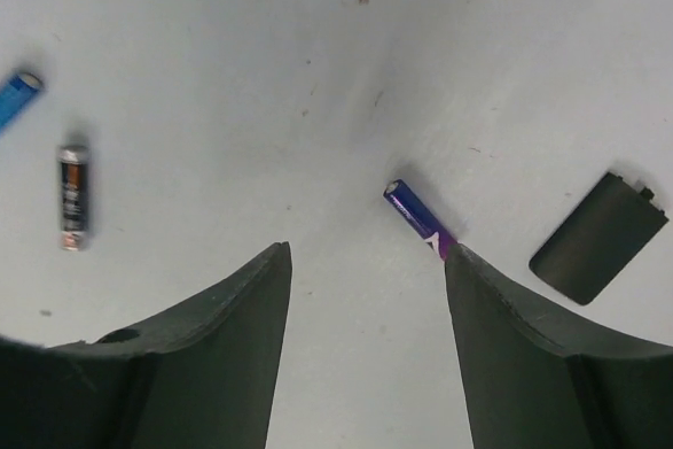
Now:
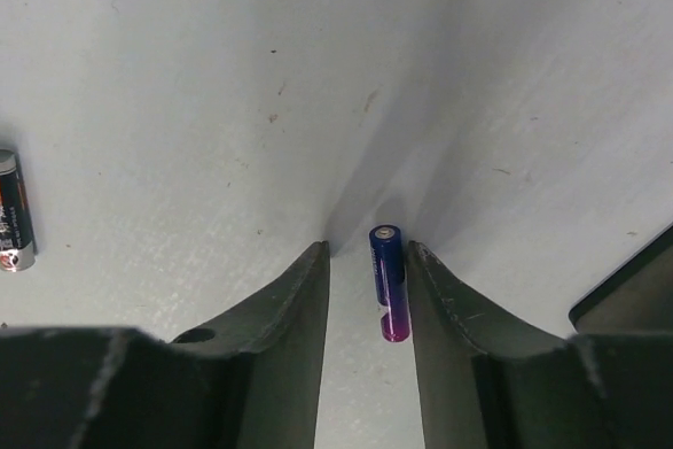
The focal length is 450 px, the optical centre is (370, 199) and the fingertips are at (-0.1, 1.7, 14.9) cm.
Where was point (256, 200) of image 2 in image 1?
[287, 180]
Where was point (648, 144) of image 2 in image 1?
[572, 126]
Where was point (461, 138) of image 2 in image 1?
[444, 125]
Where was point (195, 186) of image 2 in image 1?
[238, 171]
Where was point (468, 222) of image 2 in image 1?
[452, 190]
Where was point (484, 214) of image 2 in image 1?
[463, 183]
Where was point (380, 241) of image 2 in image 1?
[394, 194]
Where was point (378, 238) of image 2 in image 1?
[390, 193]
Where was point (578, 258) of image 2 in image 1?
[532, 216]
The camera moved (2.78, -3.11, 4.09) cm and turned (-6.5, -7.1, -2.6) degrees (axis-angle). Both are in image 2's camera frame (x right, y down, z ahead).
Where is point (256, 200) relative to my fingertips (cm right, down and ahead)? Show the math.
In image 1: (287, 180)
Lens distortion: small
Without the rotation = (287, 180) rotated by (6.5, 7.1, 2.6) degrees = (345, 127)
Disparity in x = 345 − 256 = 89 px
Pixels from centre = 345 − 370 = -25 px
Depth = (focal length × move right − pixels from centre × move ahead) ÷ disparity = (450 × 2.78 − (-25) × 4.09) ÷ 89 = (1251 − (-102.25)) ÷ 89 = 1353.25 ÷ 89 = 15.2 cm
Right of the camera = (x − centre x) × depth ÷ focal length = (256 − 370) × 15.2 ÷ 450 = -3.9 cm
Down from the camera = (y − centre y) × depth ÷ focal length = (200 − 199) × 15.2 ÷ 450 = 0.0 cm
From the fingertips = (right, down, depth) − fingertips = (-3.9, 0.0, 15.2) − (-0.1, 1.7, 14.9) = (-3.8, -1.7, 0.3) cm
Between the fingers? maybe
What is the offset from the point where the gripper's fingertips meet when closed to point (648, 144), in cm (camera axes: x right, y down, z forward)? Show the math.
In image 1: (572, 126)
Lens distortion: small
Without the rotation = (572, 126) rotated by (6.5, 7.1, 2.6) degrees = (654, 77)
Disparity in y = 77 − 144 = -67 px
Pixels from centre = 77 − 199 = -122 px
Depth = (focal length × move down − pixels from centre × move ahead) ÷ disparity = (450 × (-3.11) − (-122) × 4.09) ÷ (-67) = (-1399.5 − (-498.98)) ÷ (-67) = -900.52 ÷ (-67) = 13.4 cm
Right of the camera = (x − centre x) × depth ÷ focal length = (648 − 370) × 13.4 ÷ 450 = 8.3 cm
Down from the camera = (y − centre y) × depth ÷ focal length = (144 − 199) × 13.4 ÷ 450 = -1.6 cm
From the fingertips = (right, down, depth) − fingertips = (8.3, -1.6, 13.4) − (-0.1, 1.7, 14.9) = (8.4, -3.3, -1.5) cm
Between the fingers? no
